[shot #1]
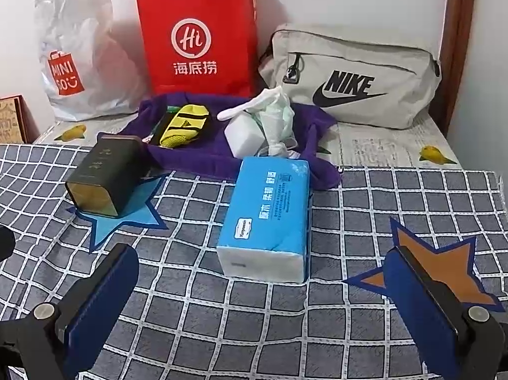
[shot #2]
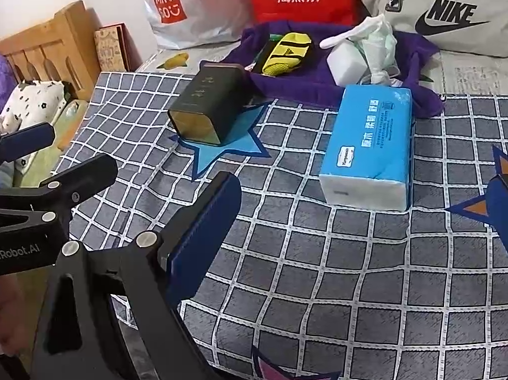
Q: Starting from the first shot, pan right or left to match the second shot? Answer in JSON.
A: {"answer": "left"}
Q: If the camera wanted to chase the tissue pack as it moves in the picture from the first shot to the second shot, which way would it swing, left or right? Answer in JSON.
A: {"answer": "right"}
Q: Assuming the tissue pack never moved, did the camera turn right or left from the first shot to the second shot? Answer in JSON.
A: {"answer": "left"}
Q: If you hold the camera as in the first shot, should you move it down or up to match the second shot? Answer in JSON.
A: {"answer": "down"}
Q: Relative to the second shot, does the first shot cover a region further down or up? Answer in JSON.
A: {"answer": "up"}
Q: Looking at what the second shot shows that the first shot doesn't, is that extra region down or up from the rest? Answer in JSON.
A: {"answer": "down"}
